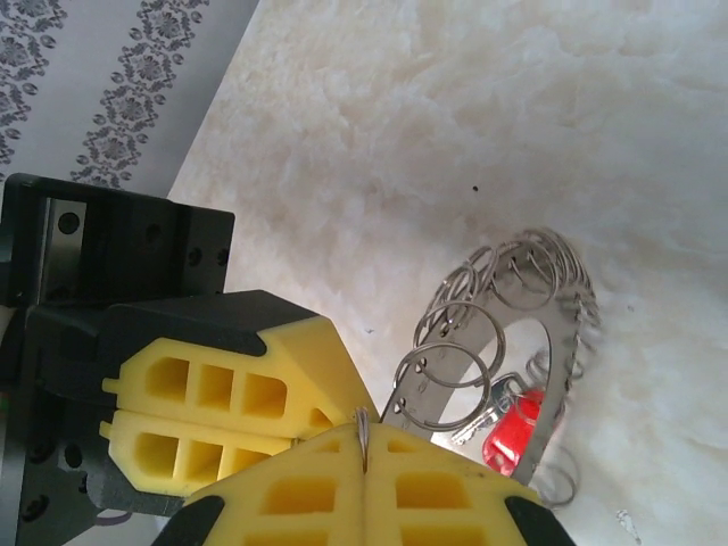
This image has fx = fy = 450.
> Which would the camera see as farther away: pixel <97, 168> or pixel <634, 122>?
pixel <97, 168>
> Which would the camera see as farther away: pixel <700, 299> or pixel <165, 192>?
pixel <165, 192>
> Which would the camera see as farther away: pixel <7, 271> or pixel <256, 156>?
pixel <256, 156>
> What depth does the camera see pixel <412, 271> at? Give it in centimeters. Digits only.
30.0
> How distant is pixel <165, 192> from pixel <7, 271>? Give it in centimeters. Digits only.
62.0
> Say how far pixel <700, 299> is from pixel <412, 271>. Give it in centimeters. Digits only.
15.8
